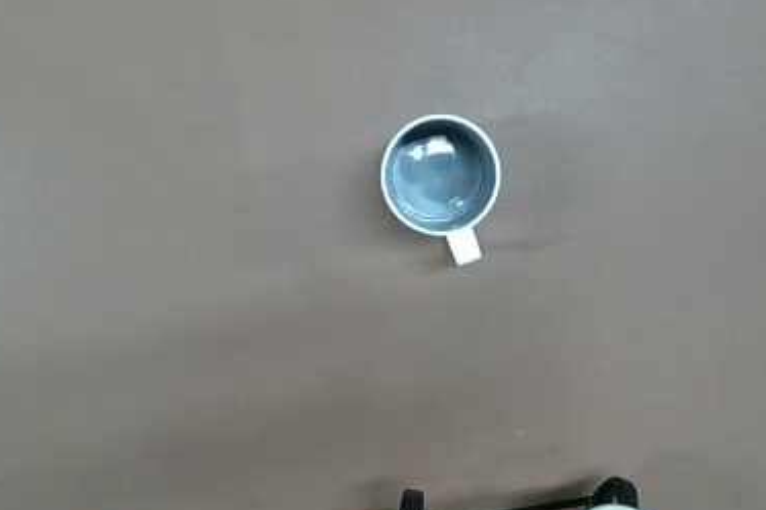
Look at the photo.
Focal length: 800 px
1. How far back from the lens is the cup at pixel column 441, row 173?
62.4 cm
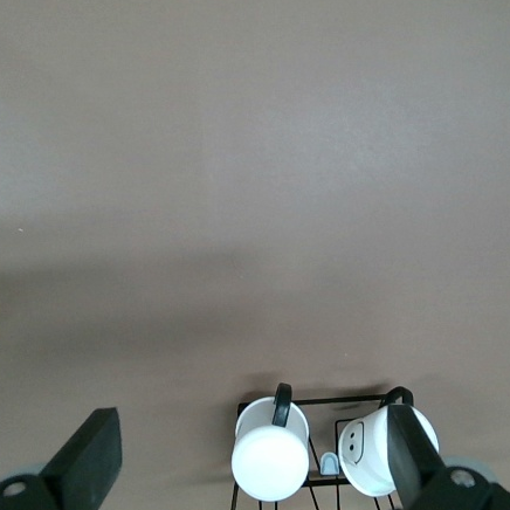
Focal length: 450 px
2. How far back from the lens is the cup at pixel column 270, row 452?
49.6 cm
